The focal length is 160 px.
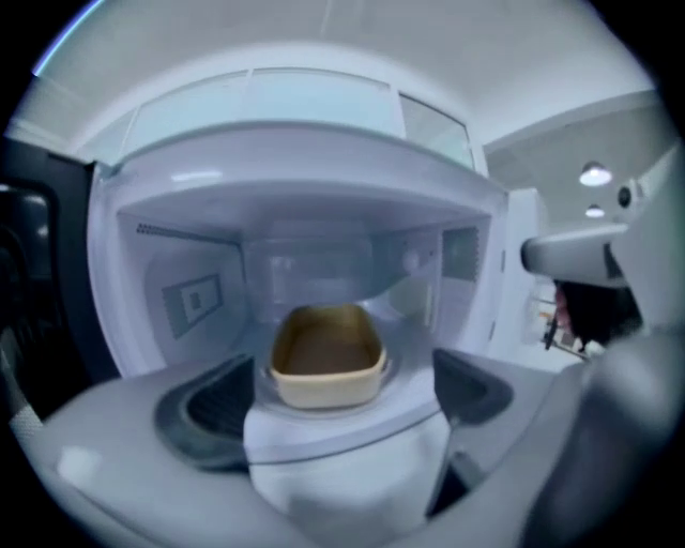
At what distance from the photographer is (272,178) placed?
0.221 feet

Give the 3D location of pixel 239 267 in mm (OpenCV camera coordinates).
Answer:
(-206, -15, 283)

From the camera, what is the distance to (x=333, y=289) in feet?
1.207

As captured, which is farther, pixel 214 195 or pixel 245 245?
pixel 245 245

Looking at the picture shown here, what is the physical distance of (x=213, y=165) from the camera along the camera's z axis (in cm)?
6.3

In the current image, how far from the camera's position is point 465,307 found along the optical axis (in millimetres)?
152

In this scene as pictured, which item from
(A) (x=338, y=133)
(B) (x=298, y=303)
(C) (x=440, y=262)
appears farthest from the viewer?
(B) (x=298, y=303)

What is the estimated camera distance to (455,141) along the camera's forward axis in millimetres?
1165

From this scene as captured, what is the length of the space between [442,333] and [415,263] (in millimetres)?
107

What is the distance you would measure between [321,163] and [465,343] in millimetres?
217

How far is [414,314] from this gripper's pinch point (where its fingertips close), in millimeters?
170

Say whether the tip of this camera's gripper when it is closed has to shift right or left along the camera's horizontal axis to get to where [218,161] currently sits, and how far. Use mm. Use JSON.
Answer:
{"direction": "left", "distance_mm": 72}

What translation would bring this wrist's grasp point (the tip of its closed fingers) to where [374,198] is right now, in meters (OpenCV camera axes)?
(0.011, -0.104, -0.011)

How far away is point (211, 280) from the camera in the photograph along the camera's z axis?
0.202 meters

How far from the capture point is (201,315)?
171 mm

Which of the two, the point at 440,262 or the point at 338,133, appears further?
the point at 440,262

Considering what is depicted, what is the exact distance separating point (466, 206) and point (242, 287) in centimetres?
36.2

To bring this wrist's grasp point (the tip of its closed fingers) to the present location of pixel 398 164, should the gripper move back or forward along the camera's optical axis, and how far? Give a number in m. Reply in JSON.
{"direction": "back", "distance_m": 0.029}

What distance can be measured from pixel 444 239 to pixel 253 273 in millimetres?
343

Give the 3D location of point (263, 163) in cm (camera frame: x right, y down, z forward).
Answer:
(-3.9, -5.3, 6.3)

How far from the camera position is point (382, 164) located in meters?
0.078

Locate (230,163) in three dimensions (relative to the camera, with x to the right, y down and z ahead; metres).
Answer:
(-0.062, -0.060, 0.066)

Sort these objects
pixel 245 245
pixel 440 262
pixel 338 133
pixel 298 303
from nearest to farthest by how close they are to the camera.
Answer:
pixel 338 133, pixel 440 262, pixel 245 245, pixel 298 303

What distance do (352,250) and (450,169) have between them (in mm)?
279

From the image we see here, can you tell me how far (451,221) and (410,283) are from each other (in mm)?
119

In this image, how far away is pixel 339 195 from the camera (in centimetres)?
9.2

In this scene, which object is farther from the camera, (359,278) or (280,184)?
(359,278)
